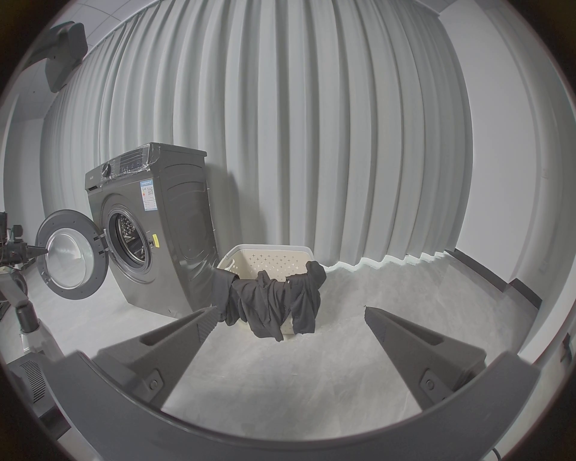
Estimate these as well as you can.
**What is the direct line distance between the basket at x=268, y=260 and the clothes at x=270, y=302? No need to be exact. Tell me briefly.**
0.29 m or so.

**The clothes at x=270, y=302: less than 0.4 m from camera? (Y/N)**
N.

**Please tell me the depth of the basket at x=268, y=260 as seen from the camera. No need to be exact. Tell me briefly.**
0.79 m, roughly.

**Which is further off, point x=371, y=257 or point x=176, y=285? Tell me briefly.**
point x=371, y=257

